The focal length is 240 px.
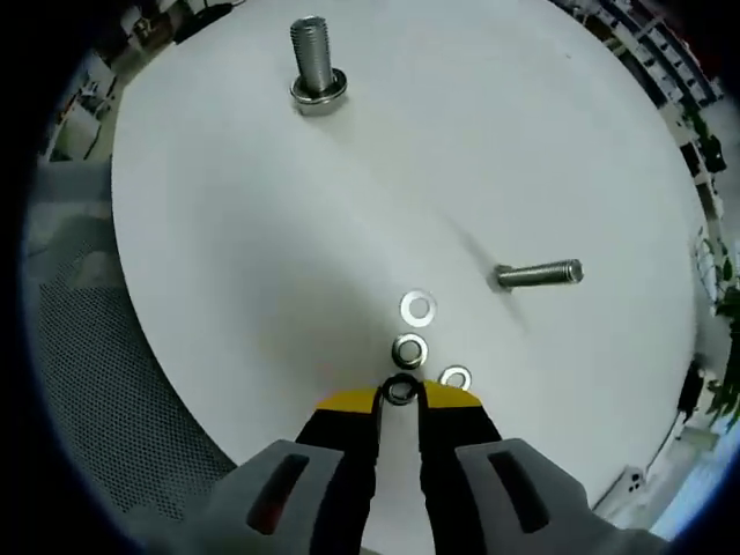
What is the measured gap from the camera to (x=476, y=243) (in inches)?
5.24

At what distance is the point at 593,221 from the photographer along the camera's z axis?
147mm

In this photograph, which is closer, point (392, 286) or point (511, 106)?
point (392, 286)

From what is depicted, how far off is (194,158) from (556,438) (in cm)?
35.3

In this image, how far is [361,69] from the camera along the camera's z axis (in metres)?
0.14

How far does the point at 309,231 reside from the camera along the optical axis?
0.12 metres

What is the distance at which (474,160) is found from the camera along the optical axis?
0.14 meters

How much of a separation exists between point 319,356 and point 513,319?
0.371 ft

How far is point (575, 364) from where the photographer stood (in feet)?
0.45

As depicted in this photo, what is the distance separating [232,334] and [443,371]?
120 millimetres

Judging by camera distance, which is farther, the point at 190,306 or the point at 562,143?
the point at 562,143

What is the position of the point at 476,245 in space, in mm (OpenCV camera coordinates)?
(50, -18, 133)

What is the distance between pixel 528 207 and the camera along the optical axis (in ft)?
0.46

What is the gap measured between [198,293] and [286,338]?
0.213 ft

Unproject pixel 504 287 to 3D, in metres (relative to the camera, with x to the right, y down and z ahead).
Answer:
(0.067, 0.006, 0.132)

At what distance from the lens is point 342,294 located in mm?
123

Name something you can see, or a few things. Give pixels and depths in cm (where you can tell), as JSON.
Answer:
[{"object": "threaded stud", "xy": [315, 64]}, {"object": "dark washer", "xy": [400, 390], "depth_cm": 12.1}]
